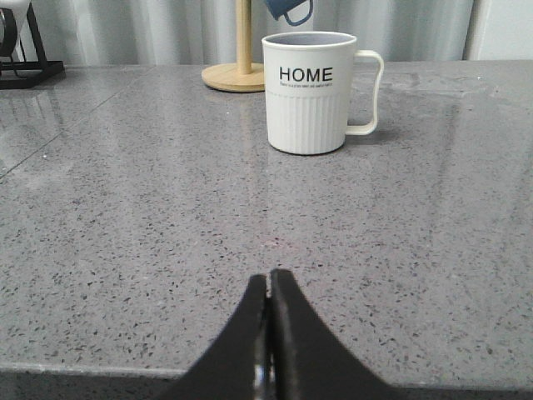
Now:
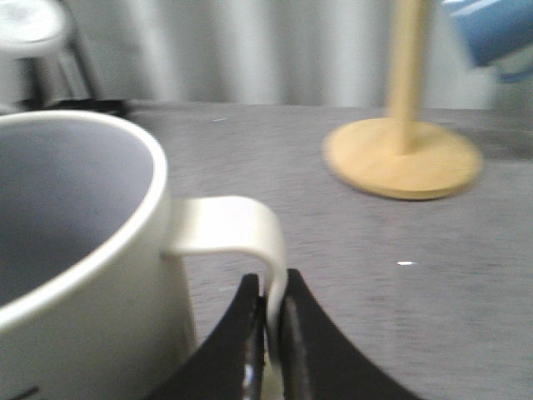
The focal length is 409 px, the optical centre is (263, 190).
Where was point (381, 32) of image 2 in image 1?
[237, 12]
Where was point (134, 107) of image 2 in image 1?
[69, 68]
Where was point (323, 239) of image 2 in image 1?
[194, 104]
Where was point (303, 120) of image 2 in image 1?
[192, 69]
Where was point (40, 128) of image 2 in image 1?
out of view
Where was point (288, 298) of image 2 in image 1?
on the gripper
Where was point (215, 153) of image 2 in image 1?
[130, 83]
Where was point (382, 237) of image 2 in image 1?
[226, 102]
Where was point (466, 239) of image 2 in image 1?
hidden
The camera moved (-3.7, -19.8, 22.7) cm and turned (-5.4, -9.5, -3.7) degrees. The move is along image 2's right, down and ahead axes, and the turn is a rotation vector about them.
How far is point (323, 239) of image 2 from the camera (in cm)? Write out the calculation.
Same point in image 1: (194, 104)
Lens distortion: small
With the camera's turn undone = (194, 104) rotated by (5.4, 9.5, 3.7) degrees = (269, 62)
Parallax in y = 62 - 239 = -177 px
Pixels from centre = 62 - 190 = -128 px
Depth = (focal length * move down - pixels from centre * move ahead) / parallax = (409 * (-19.8) - (-128) * 22.7) / (-177) = (-8098.2 - (-2905.6)) / (-177) = -5192.6 / (-177) = 29.3 cm
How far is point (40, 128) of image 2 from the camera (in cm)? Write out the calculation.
Same point in image 1: out of view, so can't triangulate
Depth: about 10.2 cm
